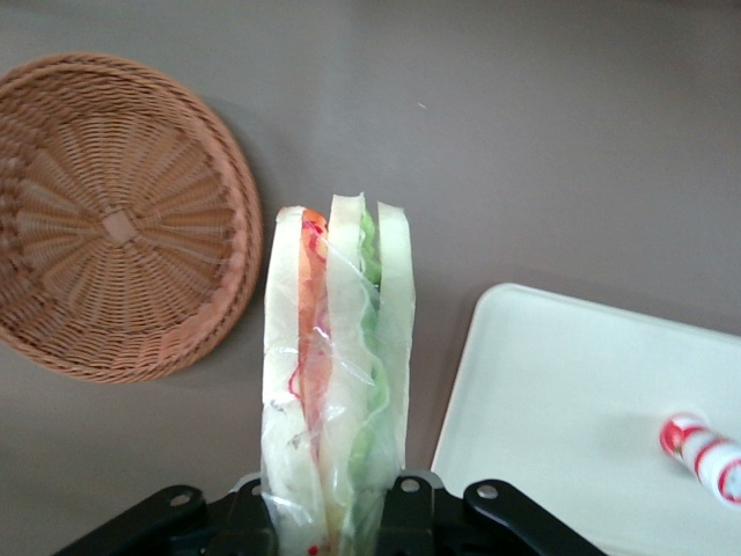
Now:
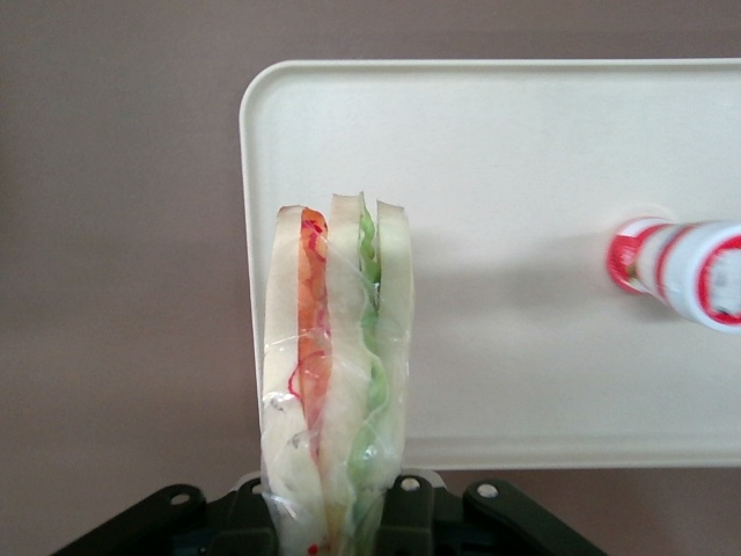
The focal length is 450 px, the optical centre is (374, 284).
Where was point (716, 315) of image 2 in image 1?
[726, 497]
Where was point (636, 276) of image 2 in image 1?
[680, 453]
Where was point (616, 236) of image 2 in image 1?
[670, 421]
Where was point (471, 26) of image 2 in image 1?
[617, 286]
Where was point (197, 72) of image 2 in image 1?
[456, 271]
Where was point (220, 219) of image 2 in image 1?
[442, 354]
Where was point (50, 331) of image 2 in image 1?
hidden
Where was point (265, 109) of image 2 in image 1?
[490, 302]
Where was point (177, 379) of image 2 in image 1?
hidden
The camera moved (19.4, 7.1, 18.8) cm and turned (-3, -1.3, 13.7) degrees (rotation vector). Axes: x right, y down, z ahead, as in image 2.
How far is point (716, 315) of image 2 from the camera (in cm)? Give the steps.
Match in image 1: (726, 497)
Lens distortion: small
With the camera's turn undone = (726, 497) rotated by (3, 1.3, -13.7) degrees = (774, 383)
Shift in y = 383 − 315 = 68 px
Pixels from centre = 383 − 284 = 99 px
Depth = (focal length × move down − pixels from centre × move ahead) / shift = (450 × 7.1 − 99 × 18.8) / 68 = (3195 − 1861.2) / 68 = 1333.8 / 68 = 19.6 cm
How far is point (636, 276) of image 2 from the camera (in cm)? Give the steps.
Match in image 1: (680, 453)
Lens distortion: small
With the camera's turn undone = (680, 453) rotated by (3, 1.3, -13.7) degrees = (720, 351)
Shift in x = 720 − 636 = 84 px
Pixels from centre = 720 − 374 = 346 px
Depth = (focal length × move right − pixels from centre × move ahead) / shift = (450 × 19.4 − 346 × 18.8) / 84 = (8730 − 6504.8) / 84 = 2225.2 / 84 = 26.5 cm
